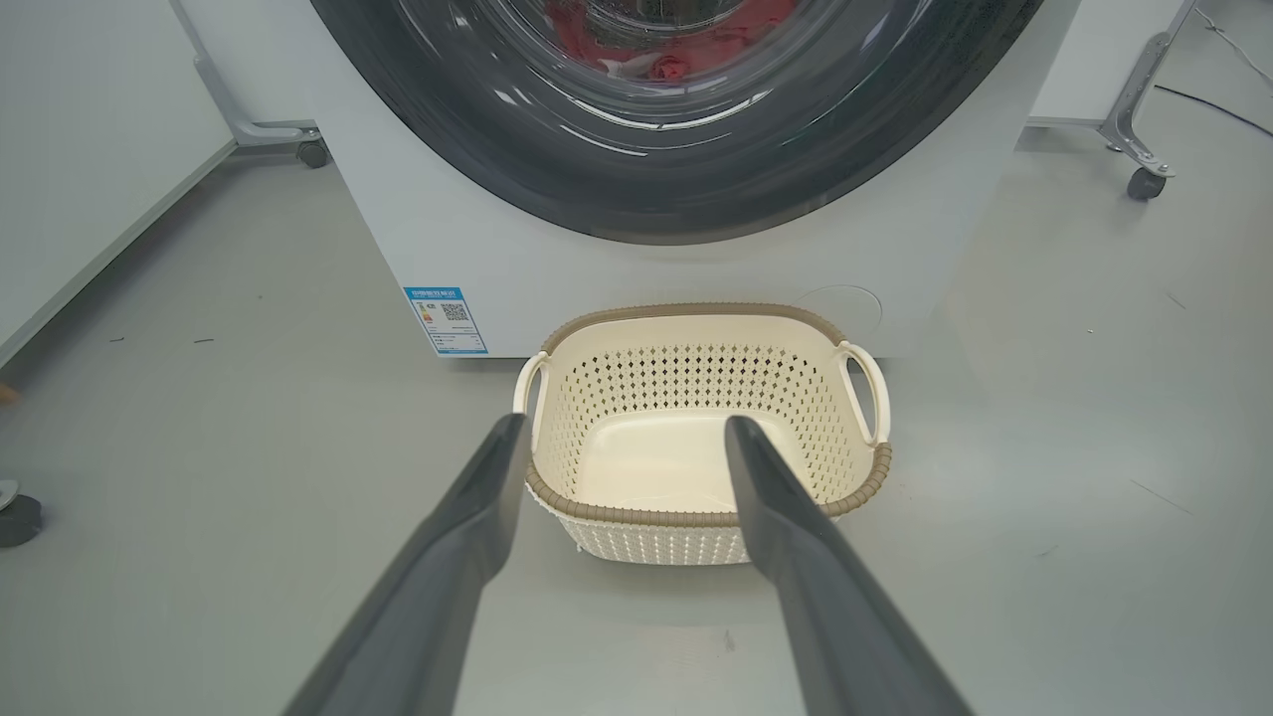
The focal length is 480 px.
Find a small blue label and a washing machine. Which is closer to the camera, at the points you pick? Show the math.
Small blue label: pixel (440, 304), depth ≈ 56.2 cm
Washing machine: pixel (608, 152), depth ≈ 37.6 cm
Compare the depths: 37.6 < 56.2
Closer to the camera: washing machine
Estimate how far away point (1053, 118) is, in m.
0.91
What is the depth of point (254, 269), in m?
0.82
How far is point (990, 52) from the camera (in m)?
0.30
